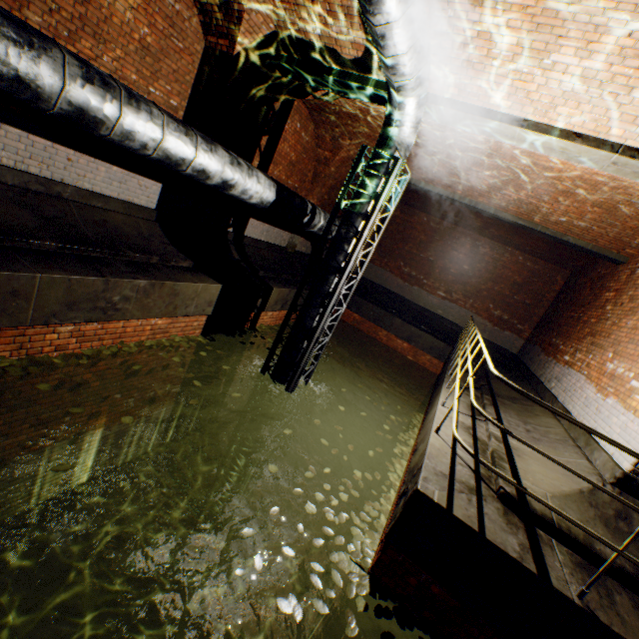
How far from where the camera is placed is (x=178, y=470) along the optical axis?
766 centimetres

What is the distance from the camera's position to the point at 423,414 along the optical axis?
8219 millimetres

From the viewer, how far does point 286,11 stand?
5090 millimetres

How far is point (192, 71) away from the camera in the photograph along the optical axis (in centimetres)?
623

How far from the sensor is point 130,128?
339 cm

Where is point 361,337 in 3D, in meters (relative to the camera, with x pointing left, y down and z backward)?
(-1.83, 0.79, -13.74)

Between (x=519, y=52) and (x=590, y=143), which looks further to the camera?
(x=590, y=143)

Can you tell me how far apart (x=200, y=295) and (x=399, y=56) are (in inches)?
189

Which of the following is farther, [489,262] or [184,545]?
[489,262]

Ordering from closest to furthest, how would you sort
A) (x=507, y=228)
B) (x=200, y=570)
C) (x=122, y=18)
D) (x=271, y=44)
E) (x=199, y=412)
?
(x=122, y=18)
(x=271, y=44)
(x=200, y=570)
(x=199, y=412)
(x=507, y=228)

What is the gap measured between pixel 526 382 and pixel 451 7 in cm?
891

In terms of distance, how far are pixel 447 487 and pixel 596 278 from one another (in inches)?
375

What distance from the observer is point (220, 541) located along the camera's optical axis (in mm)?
7012

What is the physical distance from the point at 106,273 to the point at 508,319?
46.3ft

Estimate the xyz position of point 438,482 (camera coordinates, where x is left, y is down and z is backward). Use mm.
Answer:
(-1259, 1722, -3371)

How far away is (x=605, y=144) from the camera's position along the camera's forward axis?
4.23 m

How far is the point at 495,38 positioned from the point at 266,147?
629cm

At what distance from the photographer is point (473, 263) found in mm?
13812

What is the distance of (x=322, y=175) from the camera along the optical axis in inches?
433

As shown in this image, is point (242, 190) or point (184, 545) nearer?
point (242, 190)

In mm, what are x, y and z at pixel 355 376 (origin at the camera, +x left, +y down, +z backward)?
(-1592, 2507, -13953)

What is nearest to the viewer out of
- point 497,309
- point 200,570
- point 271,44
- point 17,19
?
point 17,19

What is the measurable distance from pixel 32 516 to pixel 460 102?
948cm
